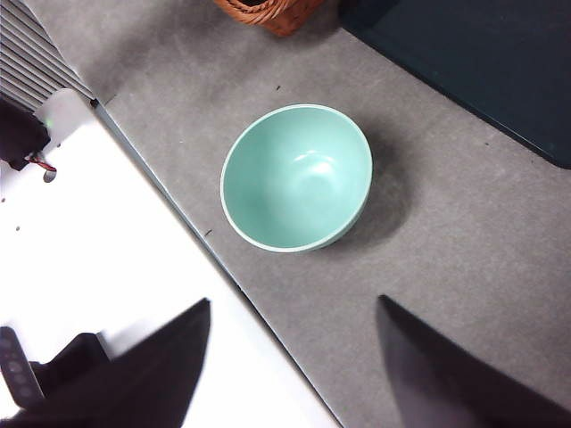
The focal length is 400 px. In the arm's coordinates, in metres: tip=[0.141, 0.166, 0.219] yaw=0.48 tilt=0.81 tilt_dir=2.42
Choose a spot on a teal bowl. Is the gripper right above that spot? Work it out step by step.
Teal bowl: pixel (298, 168)
Going straight down, the gripper lands at: (386, 346)
Offset right in the image ≈ -0.064 m
Offset up in the image ≈ 0.148 m
Image right, in the arm's axes = (cos(yaw), sin(yaw)) = (cos(0.48), sin(0.48)) = (0.887, 0.462)
Image up, in the arm's axes = (-sin(yaw), cos(yaw)) = (-0.462, 0.887)
Move = offset right × image right + offset up × image up = -0.064 × (0.887, 0.462) + 0.148 × (-0.462, 0.887) = (-0.125, 0.102) m
Target = tip + move = (0.141, 0.166) + (-0.125, 0.102) = (0.016, 0.268) m
Length of the move = √((-0.125)² + 0.102²) = 0.161 m
Lined up (within 0.02 m)? 0.161 ≥ 0.02, so no
